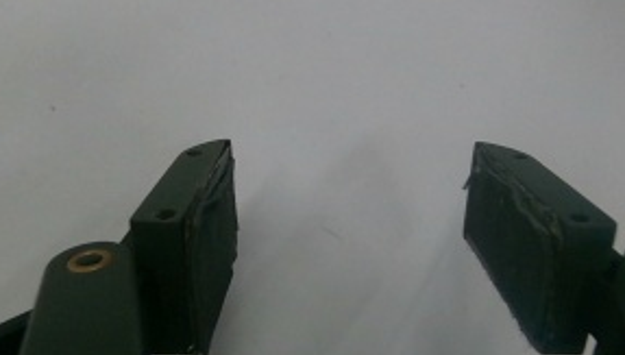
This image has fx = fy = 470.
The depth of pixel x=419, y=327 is 4.8 in.
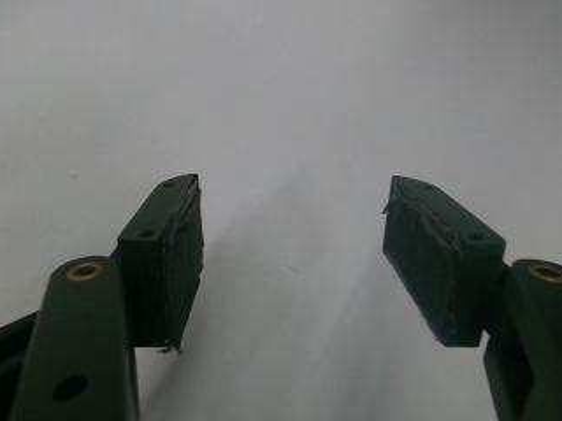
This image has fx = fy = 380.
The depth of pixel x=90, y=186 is 5.2 in.
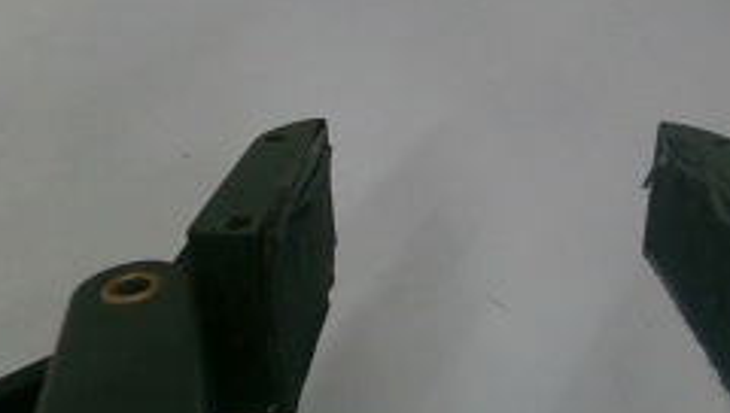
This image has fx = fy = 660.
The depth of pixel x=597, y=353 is 6.0 in.
